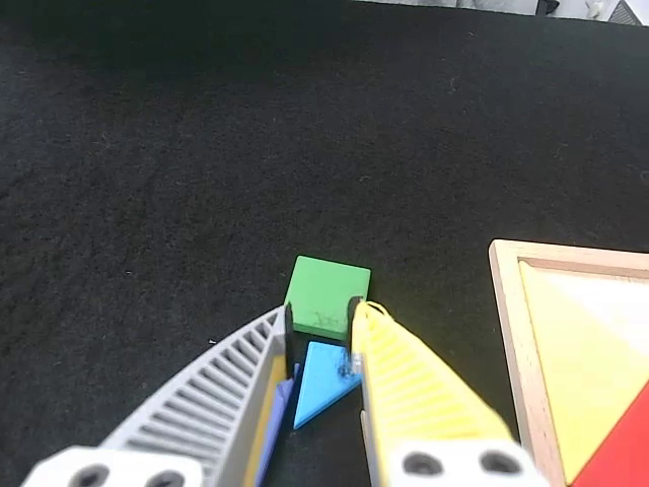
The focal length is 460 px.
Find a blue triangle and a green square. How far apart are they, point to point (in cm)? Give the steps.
Blue triangle: at (321, 379), depth ≈ 17.9 cm
Green square: at (327, 288), depth ≈ 20.3 cm
Offset across the image ≈ 3.3 cm
Depth offset = 20.3 - 17.9 = 2.4 cm
Straight-line distance = √(offset across the image² + depth offset²) = √(3.3² + 2.4²) = 4.1 cm
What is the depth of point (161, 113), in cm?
27.9
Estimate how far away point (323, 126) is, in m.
0.281
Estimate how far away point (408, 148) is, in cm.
27.3
